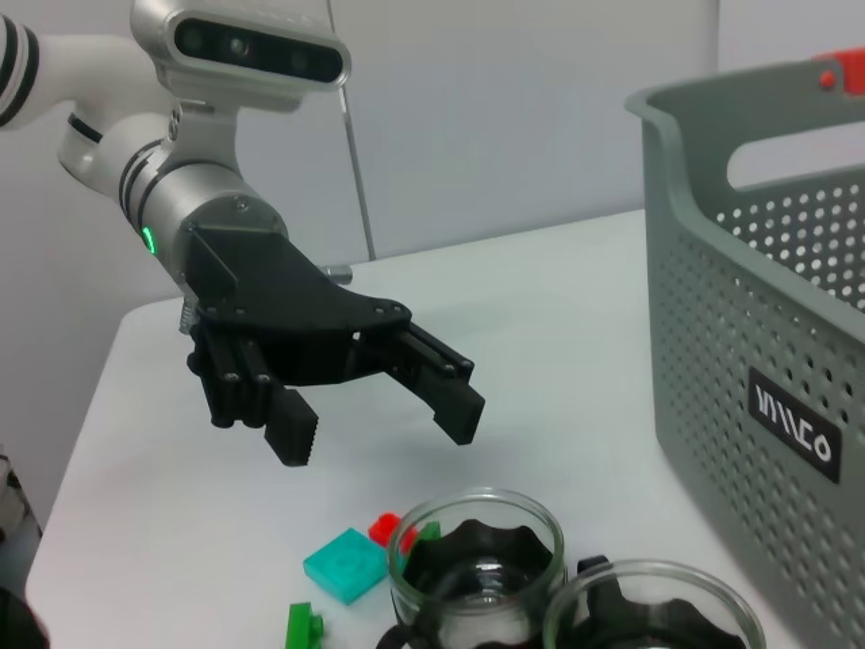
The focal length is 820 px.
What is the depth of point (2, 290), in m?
0.740
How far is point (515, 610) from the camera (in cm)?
30.7
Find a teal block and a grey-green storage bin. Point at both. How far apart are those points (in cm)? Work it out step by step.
Teal block: at (349, 564), depth ≈ 38.8 cm
Grey-green storage bin: at (758, 280), depth ≈ 29.2 cm
Difference in the image plane ≈ 20.2 cm
Depth difference = 38.8 - 29.2 = 9.6 cm
Distance = √(difference in the image plane² + depth difference²) = √(20.2² + 9.6²) = 22.4 cm
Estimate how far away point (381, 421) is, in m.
0.522
